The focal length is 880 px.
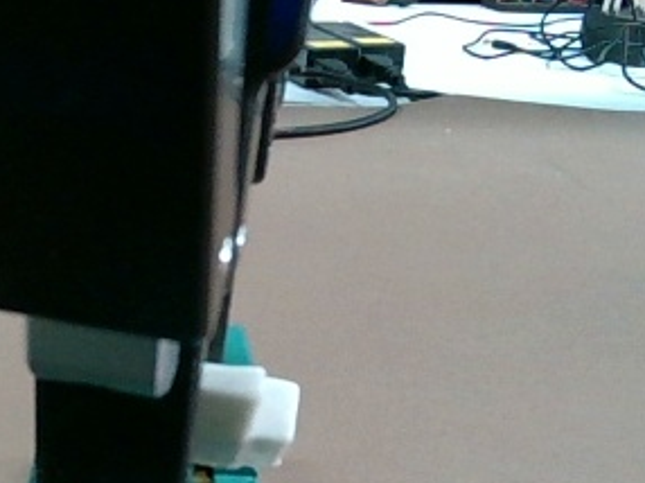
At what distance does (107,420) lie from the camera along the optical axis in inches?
4.63

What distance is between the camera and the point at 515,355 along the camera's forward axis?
0.288 metres

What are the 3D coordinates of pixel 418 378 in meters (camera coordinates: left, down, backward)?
(-0.028, 0.042, -0.268)

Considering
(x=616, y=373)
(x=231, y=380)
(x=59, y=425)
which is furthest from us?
(x=616, y=373)

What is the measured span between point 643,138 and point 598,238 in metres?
0.199

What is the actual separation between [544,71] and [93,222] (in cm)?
76.1

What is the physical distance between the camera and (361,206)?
419 mm

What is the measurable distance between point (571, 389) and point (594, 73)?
581 mm

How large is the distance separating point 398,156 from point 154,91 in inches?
17.04

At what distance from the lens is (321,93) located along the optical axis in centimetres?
66.0

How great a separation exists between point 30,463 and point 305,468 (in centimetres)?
7.0

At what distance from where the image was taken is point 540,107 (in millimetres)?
643

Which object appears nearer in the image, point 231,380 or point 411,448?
point 231,380

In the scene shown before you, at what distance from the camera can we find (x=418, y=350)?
0.938ft

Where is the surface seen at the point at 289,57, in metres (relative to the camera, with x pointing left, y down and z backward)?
(0.004, -0.020, -0.102)

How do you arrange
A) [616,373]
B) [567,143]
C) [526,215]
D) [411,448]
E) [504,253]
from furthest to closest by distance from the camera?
1. [567,143]
2. [526,215]
3. [504,253]
4. [616,373]
5. [411,448]

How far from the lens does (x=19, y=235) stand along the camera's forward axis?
86mm

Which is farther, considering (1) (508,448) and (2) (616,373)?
(2) (616,373)

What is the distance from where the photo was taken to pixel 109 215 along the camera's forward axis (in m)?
0.084

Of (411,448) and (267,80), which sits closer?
(267,80)

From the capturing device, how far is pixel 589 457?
23.6cm

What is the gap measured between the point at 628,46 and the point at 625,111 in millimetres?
238

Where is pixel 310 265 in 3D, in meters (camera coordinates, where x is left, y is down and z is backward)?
(0.006, 0.010, -0.346)
